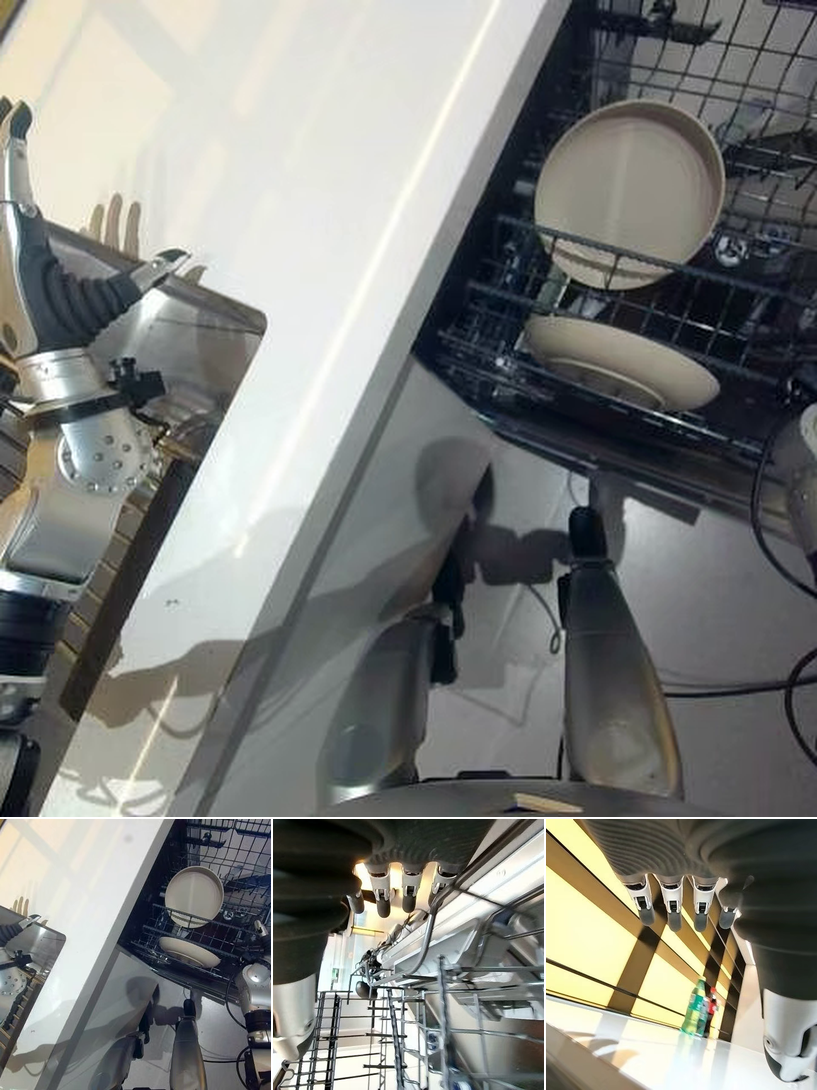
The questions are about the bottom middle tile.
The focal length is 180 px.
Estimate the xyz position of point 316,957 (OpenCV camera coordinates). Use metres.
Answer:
(-0.037, 0.001, 0.068)

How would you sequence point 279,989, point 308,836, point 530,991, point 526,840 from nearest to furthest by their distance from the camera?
1. point 308,836
2. point 279,989
3. point 526,840
4. point 530,991

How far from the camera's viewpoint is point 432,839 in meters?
0.07

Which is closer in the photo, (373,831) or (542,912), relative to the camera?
(373,831)

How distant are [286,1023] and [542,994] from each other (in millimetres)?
249

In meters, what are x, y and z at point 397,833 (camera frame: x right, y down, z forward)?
(-0.004, -0.044, 0.068)

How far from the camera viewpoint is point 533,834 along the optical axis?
140mm

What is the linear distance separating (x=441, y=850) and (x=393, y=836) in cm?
2.4

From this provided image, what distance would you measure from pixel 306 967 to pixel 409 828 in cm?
6.4

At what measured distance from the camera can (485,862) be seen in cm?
16.3

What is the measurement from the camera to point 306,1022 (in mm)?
83

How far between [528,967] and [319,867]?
0.21 metres

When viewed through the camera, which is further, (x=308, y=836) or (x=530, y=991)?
(x=530, y=991)

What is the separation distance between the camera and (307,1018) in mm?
82

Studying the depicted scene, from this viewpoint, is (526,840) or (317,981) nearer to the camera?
(317,981)

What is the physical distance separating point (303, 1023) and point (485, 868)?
0.590 ft

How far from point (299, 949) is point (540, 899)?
185 mm

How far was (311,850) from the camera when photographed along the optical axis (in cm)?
4.5

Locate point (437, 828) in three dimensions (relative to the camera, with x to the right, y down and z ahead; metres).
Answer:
(0.010, -0.045, 0.068)

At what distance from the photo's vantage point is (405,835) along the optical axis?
0.07m

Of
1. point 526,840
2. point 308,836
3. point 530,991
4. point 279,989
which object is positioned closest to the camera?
point 308,836

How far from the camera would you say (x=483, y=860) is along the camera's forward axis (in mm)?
166

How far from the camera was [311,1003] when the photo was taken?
0.263 feet
